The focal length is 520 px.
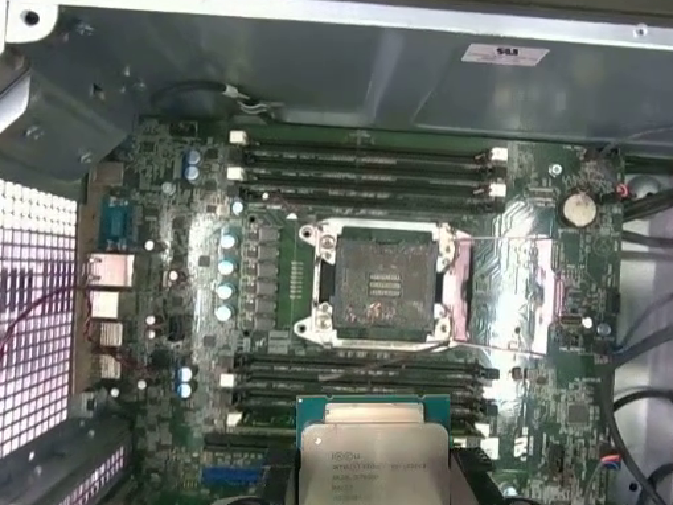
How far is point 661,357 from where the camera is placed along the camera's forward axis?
328 millimetres

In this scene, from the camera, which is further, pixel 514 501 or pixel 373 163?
pixel 373 163

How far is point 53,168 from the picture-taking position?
9.19 inches

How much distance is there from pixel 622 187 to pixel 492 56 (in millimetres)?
144

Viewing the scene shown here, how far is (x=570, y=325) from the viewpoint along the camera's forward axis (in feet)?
1.02

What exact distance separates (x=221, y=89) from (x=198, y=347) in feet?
0.48

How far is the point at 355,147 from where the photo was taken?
31.1 centimetres

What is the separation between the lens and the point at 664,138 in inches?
11.69

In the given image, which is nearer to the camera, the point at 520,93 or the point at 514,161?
the point at 520,93

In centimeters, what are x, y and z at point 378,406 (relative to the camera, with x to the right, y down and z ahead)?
(1.2, 4.5, 15.1)

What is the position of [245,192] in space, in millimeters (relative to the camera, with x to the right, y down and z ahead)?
(-52, -34, 300)

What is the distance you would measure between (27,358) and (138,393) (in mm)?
89

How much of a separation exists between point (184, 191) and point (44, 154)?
98 millimetres

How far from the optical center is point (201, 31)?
18.0 cm

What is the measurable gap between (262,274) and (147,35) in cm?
14.8

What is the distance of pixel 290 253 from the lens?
31.0 cm

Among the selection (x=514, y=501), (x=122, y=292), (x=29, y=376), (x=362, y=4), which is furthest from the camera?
(x=122, y=292)

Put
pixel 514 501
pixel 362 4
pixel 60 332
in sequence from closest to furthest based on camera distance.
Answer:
pixel 514 501 → pixel 362 4 → pixel 60 332

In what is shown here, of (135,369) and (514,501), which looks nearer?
(514,501)

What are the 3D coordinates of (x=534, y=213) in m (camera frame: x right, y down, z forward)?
(0.120, -0.024, 0.315)

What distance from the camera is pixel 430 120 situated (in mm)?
295

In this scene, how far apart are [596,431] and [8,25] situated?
13.72 inches

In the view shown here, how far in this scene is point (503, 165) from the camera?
0.30 meters
